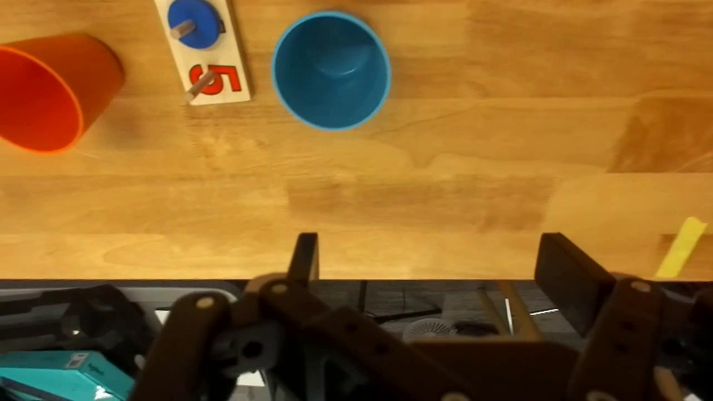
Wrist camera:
The vector from the blue cup at pixel <331, 71> to the point at <360, 318> has a length of 28.8cm.
The blue cup at pixel <331, 71> sits 34.5cm from the camera.
The orange cup at pixel <81, 77> lies at roughly 29.1cm from the camera.
Of the point at <213, 68> and the point at <360, 318>, the one with the larger depth is the point at <213, 68>.
The straight-line distance between the number board at pixel <209, 54> and the orange cup at pixel <81, 77> is 9.1cm.
The distance from the camera to the number board at pixel <209, 54> comes out to 33.0cm.
The picture puts the point at <551, 264> at a depth of 15.0cm.
The straight-line distance between the point at <506, 44> and the point at <482, 63> is 2.3cm.
